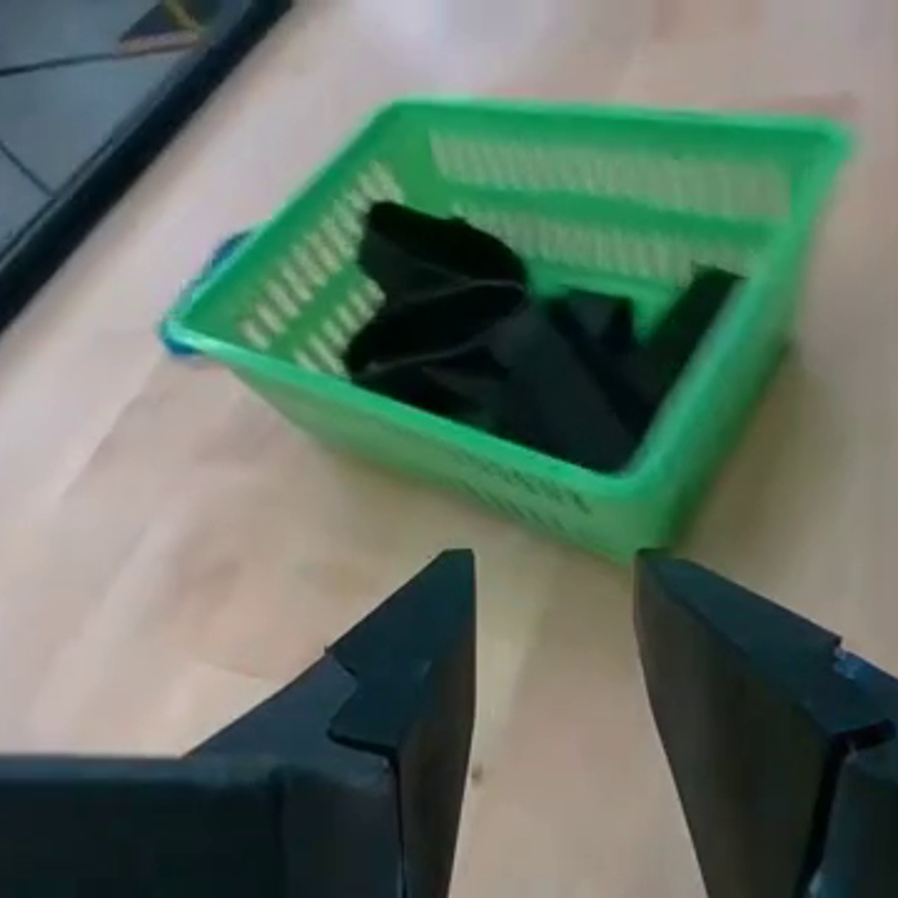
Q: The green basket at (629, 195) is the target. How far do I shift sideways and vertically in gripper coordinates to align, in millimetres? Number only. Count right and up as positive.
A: (32, 47)
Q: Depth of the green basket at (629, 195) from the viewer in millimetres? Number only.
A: 226
